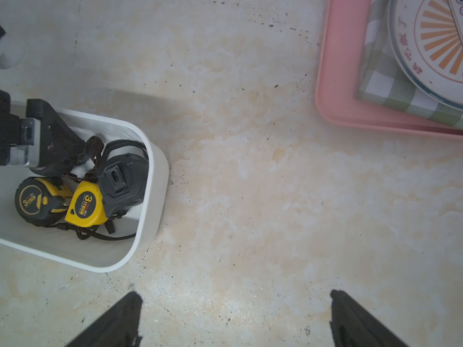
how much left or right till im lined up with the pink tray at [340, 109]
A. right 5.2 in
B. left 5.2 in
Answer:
A
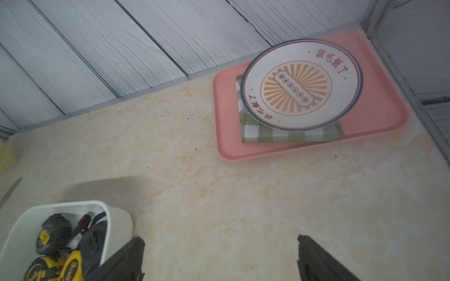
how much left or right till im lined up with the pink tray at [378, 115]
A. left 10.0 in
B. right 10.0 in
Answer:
B
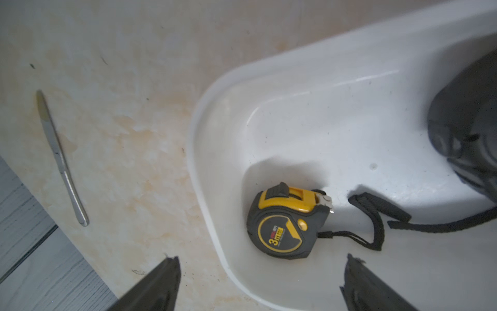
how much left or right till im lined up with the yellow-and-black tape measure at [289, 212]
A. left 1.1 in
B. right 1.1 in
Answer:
B
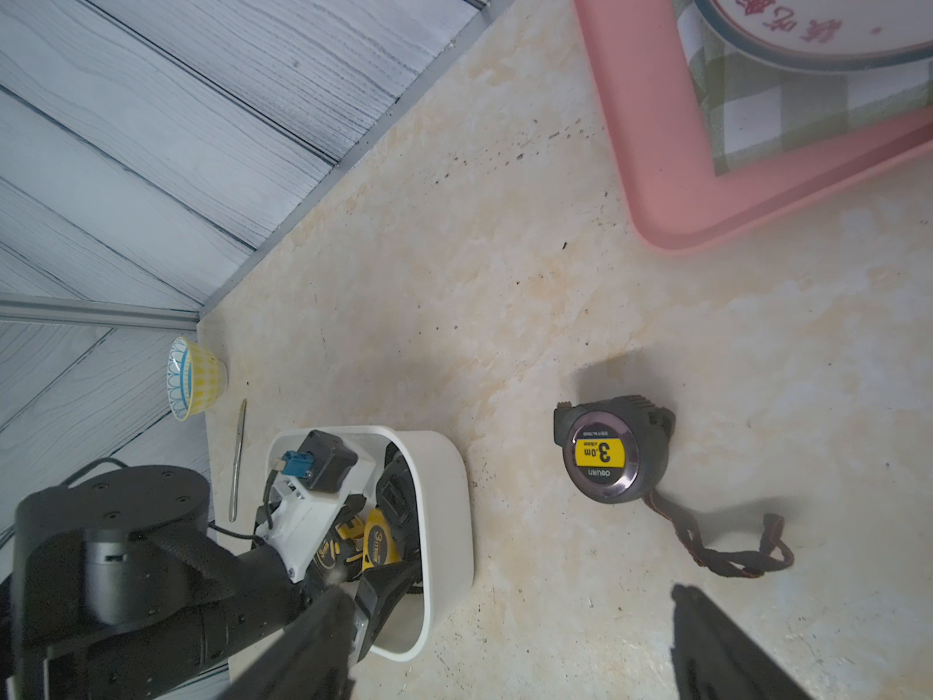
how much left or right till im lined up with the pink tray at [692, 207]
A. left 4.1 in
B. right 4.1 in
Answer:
B
